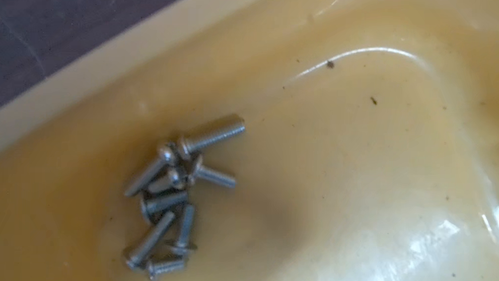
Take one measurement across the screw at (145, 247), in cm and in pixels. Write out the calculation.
Real size ≈ 2.4 cm
Endpoints: (127, 266), (173, 220)
Size in the image = √((173 − 127)² + (266 − 220)²) = 65 px
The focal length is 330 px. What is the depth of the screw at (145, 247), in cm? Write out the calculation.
Distance = focal length × real size ÷ size in the image = 330 × 2.4 ÷ 65 = 12.2 cm
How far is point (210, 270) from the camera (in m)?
0.126
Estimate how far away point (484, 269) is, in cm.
12.7
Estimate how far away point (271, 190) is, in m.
0.123
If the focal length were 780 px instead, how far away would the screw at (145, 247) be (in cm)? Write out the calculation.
Distance = focal length × real size ÷ size in the image = 780 × 2.4 ÷ 65 = 28.8 cm
